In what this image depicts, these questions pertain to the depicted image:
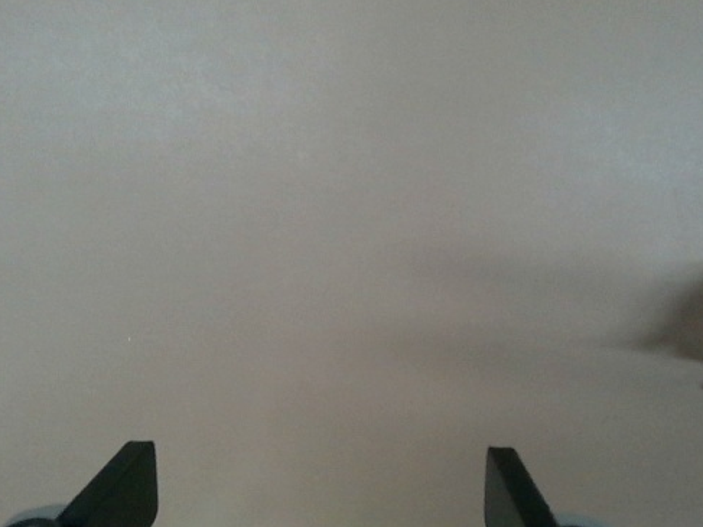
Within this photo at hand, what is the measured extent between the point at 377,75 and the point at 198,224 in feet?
0.84

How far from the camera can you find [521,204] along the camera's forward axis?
2.055 ft

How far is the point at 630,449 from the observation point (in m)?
0.68

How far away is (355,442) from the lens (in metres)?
0.68

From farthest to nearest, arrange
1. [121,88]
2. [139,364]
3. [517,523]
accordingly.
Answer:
[139,364]
[121,88]
[517,523]

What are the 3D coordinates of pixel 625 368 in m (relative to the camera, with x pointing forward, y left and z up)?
(0.661, -0.328, -0.126)

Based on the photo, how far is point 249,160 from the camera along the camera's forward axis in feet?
2.03

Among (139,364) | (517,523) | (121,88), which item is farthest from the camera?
(139,364)

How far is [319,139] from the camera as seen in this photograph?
2.014 feet

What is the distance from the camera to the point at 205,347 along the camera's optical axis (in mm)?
656

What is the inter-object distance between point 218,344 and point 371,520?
0.964 ft

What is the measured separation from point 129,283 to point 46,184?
0.463ft

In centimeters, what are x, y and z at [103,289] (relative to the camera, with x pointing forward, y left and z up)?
(64.4, 28.6, -3.0)

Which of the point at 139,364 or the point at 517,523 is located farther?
the point at 139,364

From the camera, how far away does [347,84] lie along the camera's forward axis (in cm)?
60.4

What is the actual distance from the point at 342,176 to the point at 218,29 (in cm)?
20.2

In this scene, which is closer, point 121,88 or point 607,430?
point 121,88

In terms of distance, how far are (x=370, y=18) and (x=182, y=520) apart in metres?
0.64

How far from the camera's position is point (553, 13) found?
0.59m

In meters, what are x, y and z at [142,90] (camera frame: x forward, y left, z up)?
(0.605, 0.226, 0.187)

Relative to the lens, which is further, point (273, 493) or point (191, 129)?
point (273, 493)

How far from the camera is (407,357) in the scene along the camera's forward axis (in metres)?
0.66

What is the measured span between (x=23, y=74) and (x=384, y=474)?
613mm
